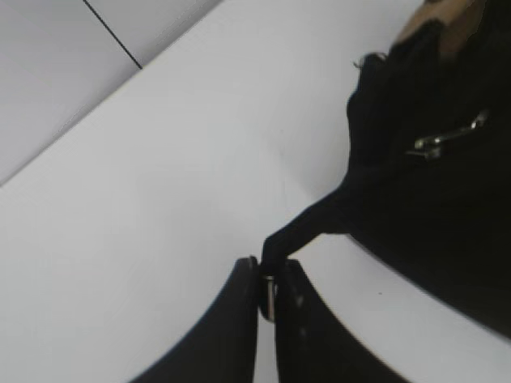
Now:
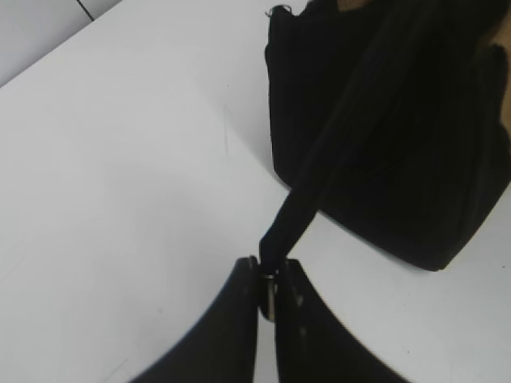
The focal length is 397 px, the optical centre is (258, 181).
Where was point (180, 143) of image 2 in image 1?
[233, 204]
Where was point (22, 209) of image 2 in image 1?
[75, 276]
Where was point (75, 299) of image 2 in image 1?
[127, 378]
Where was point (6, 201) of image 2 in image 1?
[61, 267]
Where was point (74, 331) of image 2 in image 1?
out of view
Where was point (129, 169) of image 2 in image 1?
[181, 233]
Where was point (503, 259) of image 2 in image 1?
out of view
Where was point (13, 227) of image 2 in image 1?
[66, 296]
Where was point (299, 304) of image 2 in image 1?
on the gripper
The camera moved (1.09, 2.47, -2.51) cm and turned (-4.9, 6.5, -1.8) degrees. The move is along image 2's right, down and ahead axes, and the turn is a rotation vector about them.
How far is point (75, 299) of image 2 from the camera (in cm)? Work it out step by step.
Same point in image 1: (127, 378)
Lens distortion: small
Without the rotation = (127, 378) rotated by (4.9, -6.5, 1.8) degrees = (75, 340)
Parallax in y = 340 − 299 = 41 px
Pixels from centre = 340 − 181 = 159 px
Depth = (focal length × move down − pixels from centre × move ahead) ÷ parallax = (397 × 2.47 − 159 × (-2.51)) ÷ 41 = (980.59 − (-399.09)) ÷ 41 = 1379.68 ÷ 41 = 33.7 cm
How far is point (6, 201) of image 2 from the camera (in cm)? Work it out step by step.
Same point in image 1: (61, 267)
Lens distortion: small
Without the rotation = (61, 267) rotated by (4.9, -6.5, 1.8) degrees = (2, 229)
Parallax in y = 229 − 201 = 28 px
Pixels from centre = 229 − 181 = 48 px
Depth = (focal length × move down − pixels from centre × move ahead) ÷ parallax = (397 × 2.47 − 48 × (-2.51)) ÷ 28 = (980.59 − (-120.48)) ÷ 28 = 1101.07 ÷ 28 = 39.3 cm
